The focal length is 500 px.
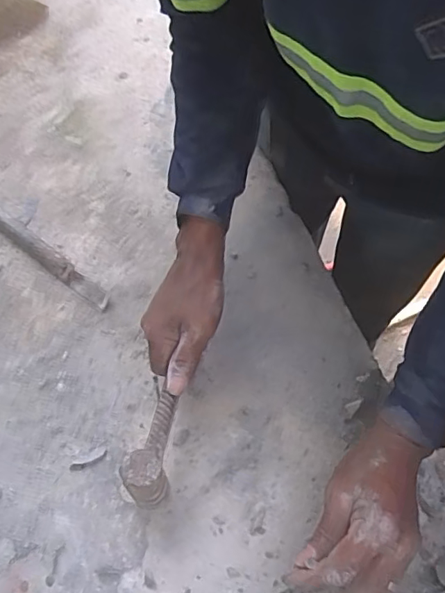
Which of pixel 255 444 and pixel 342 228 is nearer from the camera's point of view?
pixel 255 444

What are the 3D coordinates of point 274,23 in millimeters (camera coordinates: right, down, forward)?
(36, -184, 359)

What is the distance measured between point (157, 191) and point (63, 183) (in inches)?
4.64

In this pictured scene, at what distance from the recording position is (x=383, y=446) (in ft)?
1.28

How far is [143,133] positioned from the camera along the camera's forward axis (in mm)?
691

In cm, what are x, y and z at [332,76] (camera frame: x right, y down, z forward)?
(7.7, -14.9, 35.9)

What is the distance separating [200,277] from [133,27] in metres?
0.49

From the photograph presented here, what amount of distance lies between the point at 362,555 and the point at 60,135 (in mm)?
609

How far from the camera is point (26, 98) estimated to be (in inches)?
28.03

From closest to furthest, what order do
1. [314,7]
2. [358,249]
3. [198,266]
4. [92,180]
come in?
[314,7]
[198,266]
[92,180]
[358,249]

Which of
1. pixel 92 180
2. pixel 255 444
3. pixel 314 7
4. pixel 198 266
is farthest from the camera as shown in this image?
pixel 92 180

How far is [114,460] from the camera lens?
19.54 inches

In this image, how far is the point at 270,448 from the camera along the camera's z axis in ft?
1.66

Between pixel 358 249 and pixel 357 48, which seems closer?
pixel 357 48

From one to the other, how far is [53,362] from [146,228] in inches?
7.74

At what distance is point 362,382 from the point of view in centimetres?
53.8

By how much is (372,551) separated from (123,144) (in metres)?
0.56

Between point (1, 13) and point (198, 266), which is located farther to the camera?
point (1, 13)

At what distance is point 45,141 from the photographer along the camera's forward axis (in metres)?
0.68

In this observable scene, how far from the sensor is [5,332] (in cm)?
56.3

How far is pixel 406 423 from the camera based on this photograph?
1.297ft

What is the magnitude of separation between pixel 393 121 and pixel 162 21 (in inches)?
20.63

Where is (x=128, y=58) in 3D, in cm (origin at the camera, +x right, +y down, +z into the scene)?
(-13.0, -32.9, 74.0)
